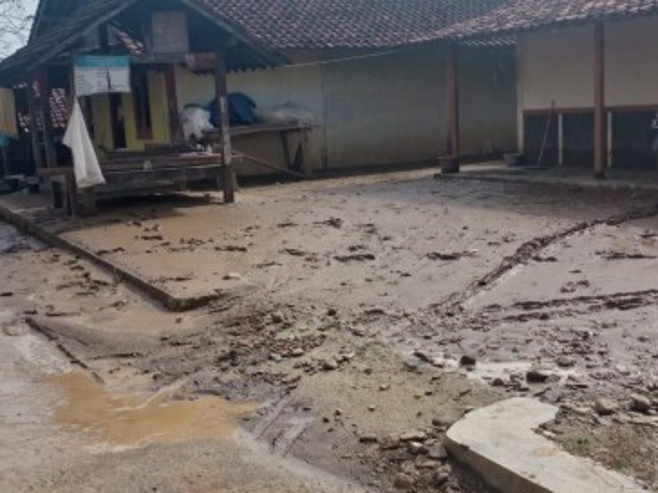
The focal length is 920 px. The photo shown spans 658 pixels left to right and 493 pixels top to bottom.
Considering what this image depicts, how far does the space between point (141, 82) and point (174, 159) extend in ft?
14.9

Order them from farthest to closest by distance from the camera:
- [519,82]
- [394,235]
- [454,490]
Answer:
[519,82]
[394,235]
[454,490]

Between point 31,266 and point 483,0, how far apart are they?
16.6 meters

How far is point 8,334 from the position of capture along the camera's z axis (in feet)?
25.9

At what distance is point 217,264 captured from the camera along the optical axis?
9610 millimetres

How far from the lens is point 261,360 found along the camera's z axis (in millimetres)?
6182

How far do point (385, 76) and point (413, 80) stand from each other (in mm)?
771

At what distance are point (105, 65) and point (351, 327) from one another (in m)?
9.38

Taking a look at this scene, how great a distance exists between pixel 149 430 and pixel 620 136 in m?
12.5

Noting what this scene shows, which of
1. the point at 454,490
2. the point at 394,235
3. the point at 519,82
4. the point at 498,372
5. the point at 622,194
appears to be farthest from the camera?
the point at 519,82

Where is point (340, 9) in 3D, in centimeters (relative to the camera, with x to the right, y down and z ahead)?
(27, -561, 2199)

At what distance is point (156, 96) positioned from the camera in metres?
19.2

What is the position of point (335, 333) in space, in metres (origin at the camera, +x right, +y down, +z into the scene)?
(0.04, 0.61, 6.50)

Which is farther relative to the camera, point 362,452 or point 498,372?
point 498,372

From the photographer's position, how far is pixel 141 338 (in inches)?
282

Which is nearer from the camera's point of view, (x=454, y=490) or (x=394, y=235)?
(x=454, y=490)

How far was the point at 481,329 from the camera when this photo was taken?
21.0 ft

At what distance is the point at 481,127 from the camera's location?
23.0 meters

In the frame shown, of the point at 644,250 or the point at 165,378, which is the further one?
the point at 644,250

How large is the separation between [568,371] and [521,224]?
5.74 metres

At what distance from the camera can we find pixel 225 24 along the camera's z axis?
14.7 meters

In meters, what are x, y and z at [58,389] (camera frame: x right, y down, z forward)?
(-1.83, 0.97, 6.18)

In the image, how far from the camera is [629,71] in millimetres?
15502
